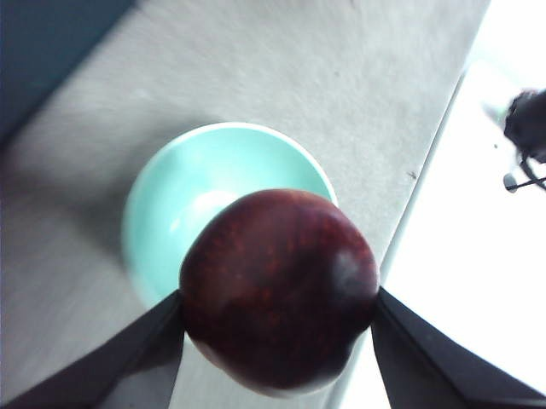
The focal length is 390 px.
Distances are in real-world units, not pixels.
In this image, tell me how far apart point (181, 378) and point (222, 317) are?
17.1 centimetres

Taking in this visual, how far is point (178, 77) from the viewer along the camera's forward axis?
0.273 metres

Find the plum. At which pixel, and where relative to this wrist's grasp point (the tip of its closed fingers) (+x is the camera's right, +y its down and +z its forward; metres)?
(279, 304), offset (-0.001, -0.006, -0.032)

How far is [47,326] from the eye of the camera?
21.7 cm

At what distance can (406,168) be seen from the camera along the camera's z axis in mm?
333

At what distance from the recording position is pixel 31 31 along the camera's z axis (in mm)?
238

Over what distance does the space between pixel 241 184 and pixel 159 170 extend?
0.070 metres

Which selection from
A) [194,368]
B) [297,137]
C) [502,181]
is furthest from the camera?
[502,181]

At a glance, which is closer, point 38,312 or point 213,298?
point 213,298

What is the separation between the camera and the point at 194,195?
0.261m

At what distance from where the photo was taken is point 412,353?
85 millimetres

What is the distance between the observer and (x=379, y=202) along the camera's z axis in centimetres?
31.6

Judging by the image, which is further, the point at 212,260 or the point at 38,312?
the point at 38,312

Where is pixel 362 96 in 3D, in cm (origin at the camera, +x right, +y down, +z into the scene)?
(7.0, -9.2, 32.9)

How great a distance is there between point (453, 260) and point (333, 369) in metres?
0.270

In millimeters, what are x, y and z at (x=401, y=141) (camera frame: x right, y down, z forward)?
(105, -55, 336)

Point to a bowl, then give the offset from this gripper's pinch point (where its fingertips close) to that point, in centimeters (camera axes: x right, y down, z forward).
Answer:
(200, 179), offset (-5.3, -4.7, 13.5)

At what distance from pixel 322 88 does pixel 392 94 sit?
0.225ft

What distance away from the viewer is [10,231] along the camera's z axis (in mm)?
219
